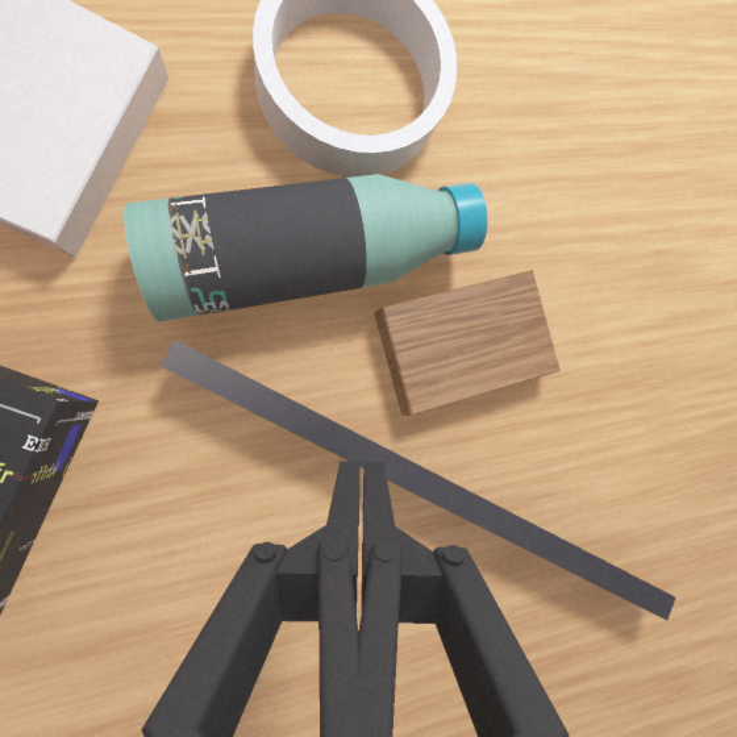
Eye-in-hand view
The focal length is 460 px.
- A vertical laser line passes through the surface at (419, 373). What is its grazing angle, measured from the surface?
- 90 deg
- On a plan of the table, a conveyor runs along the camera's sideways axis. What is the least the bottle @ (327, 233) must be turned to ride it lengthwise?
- 12 deg
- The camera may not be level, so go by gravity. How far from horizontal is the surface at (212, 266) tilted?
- 28 deg
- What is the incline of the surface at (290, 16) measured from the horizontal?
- 90 deg
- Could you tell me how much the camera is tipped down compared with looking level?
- 78 deg
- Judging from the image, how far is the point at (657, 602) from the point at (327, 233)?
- 22.8 centimeters
